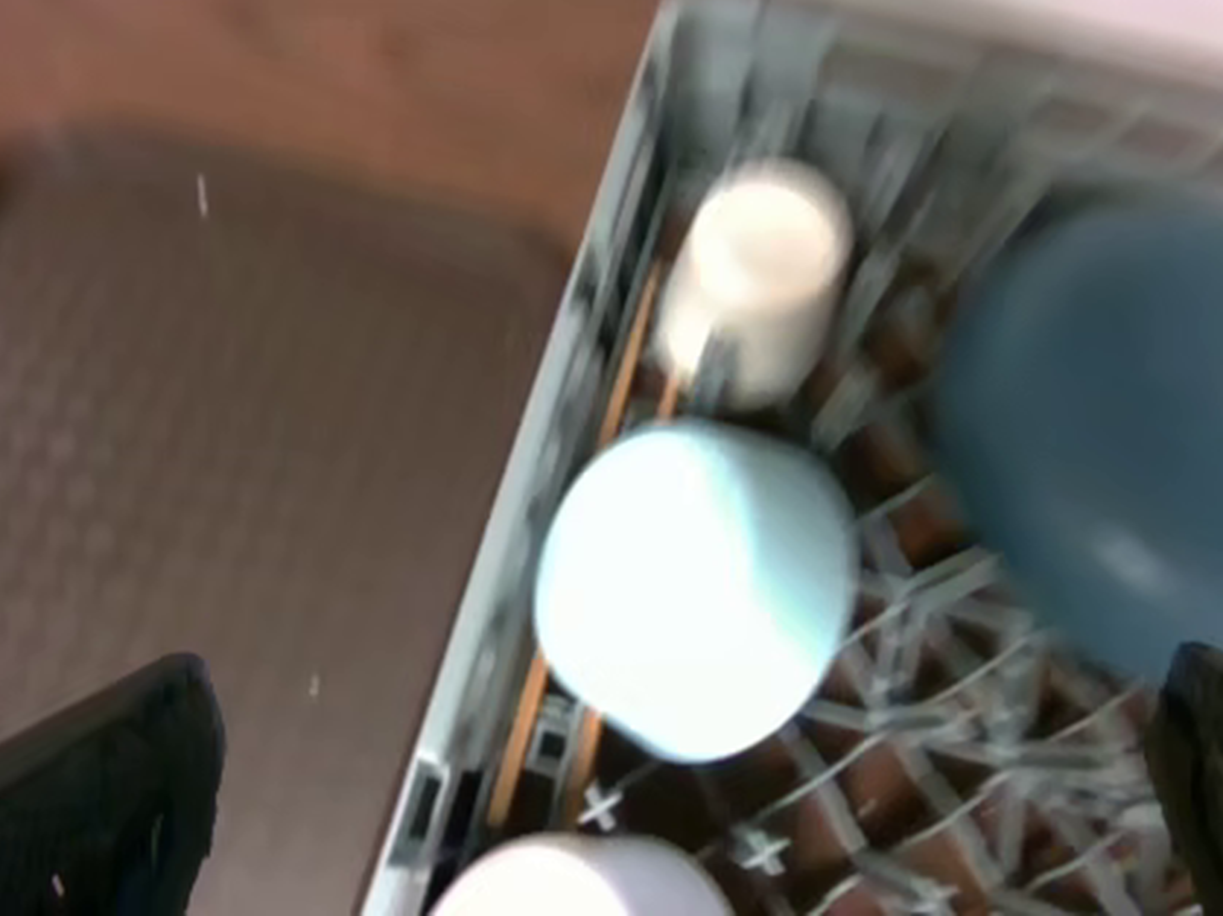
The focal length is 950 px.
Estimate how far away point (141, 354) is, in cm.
43.4
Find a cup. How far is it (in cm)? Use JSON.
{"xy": [699, 555], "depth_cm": 29.9}
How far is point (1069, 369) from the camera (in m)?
0.33
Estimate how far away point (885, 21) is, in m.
0.40
